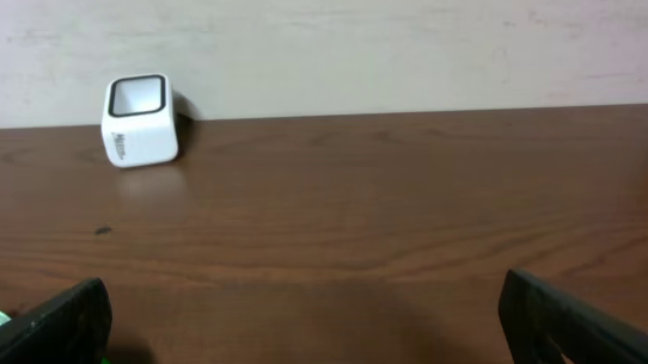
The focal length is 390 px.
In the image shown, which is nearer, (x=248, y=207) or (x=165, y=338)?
(x=165, y=338)

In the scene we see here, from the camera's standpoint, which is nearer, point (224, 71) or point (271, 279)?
point (271, 279)

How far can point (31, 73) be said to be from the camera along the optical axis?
55.0cm

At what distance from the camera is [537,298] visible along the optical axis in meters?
0.086

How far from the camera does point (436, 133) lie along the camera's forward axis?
539 millimetres

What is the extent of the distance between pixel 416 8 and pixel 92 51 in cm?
46.3

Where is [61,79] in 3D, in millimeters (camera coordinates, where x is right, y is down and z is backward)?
(-400, -157, -556)

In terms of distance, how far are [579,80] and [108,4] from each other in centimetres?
67.5

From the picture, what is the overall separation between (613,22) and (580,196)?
0.951 feet

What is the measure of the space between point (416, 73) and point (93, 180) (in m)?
0.457

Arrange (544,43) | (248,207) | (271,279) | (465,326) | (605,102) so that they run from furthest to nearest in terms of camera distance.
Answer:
(605,102), (544,43), (248,207), (271,279), (465,326)

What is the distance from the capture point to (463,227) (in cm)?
37.0

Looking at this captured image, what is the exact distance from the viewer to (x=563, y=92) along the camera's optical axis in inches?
23.13

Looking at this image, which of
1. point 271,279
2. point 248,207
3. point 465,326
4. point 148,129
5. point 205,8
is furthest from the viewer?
point 205,8

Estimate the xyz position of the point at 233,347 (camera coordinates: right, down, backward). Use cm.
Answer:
(-6.3, 11.4, -26.7)

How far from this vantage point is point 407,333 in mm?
276

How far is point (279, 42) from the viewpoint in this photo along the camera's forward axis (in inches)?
21.10

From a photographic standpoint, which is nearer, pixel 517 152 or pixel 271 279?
pixel 271 279

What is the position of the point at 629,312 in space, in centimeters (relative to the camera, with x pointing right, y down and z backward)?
(21.5, 9.2, -29.0)

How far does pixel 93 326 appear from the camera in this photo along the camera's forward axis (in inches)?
3.37

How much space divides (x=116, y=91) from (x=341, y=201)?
332 millimetres

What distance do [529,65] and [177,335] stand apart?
1.848ft

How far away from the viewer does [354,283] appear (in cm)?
31.5
